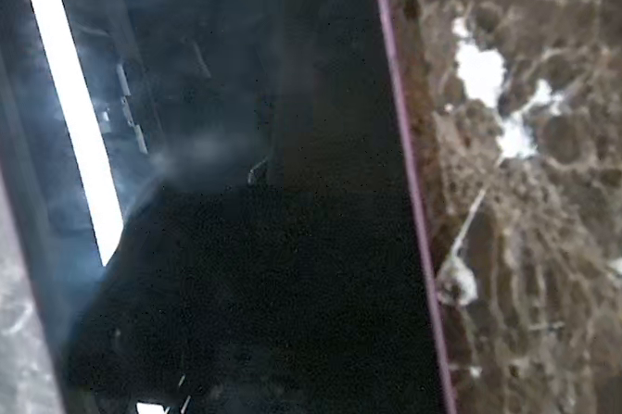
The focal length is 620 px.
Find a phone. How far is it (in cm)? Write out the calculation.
Pixel: (203, 81)
Edge pixels: (22, 255), (419, 189)
Apparent size = √((419 − 22)² + (255 − 189)²) = 402 px
Real size ≈ 7.1 cm
Depth = focal length × real size ÷ apparent size = 620 × 7.1 ÷ 402 = 11.0 cm
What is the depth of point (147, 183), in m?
0.109
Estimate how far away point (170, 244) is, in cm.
11.0
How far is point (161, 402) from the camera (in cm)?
11.6
